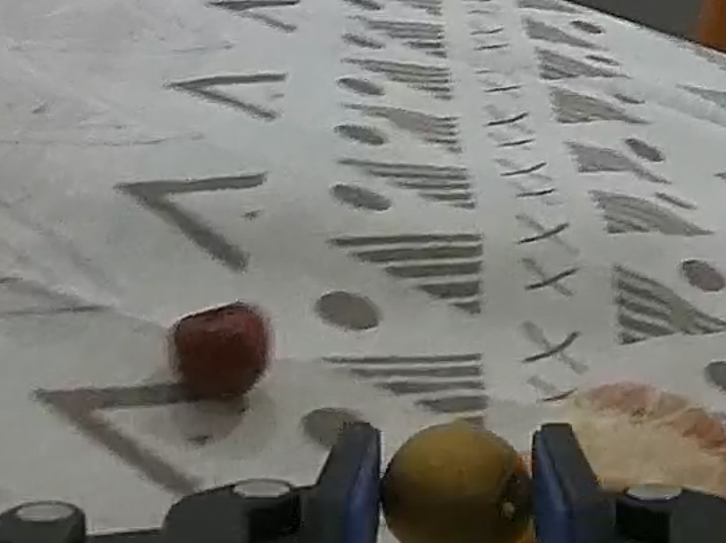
Is the small dark red fruit at <221, 347> narrow enough to fit in a gripper that opens to 5 cm? True or false? Answer: true
From the camera's view, to reach the small dark red fruit at <221, 347>, which way must the dull green-brown round fruit at <453, 486> travel horizontally? Answer: left
The dull green-brown round fruit at <453, 486> is staying where it is; to get the small dark red fruit at <221, 347> there, must it go farther from the camera or closer to it? Answer: closer
